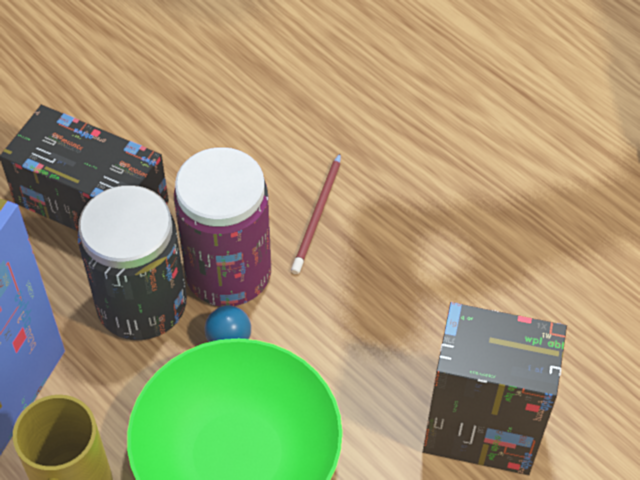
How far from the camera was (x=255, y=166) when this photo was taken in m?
1.121

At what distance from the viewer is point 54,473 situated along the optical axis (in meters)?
1.013

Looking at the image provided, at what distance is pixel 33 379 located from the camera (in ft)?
3.735

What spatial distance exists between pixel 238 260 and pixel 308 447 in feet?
0.575

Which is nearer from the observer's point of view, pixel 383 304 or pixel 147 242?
pixel 147 242

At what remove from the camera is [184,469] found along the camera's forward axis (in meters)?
1.117

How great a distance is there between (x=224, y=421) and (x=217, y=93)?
38.2 cm

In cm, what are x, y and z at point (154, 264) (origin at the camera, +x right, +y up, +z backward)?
(-14.1, -2.1, -109.9)

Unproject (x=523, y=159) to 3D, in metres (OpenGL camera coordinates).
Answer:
(0.207, 0.082, -1.313)

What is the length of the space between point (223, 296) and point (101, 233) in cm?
14.9

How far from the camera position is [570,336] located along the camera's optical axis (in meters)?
1.199

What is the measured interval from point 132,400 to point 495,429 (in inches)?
12.89

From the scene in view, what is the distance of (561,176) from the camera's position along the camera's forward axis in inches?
51.24

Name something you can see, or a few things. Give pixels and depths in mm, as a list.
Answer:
- jar (223, 226): 1105 mm
- ball (227, 324): 1155 mm

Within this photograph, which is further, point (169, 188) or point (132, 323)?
point (169, 188)

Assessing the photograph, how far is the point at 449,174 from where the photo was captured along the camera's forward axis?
1302mm

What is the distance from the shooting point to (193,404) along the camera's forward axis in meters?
1.145

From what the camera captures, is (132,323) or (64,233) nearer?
(132,323)
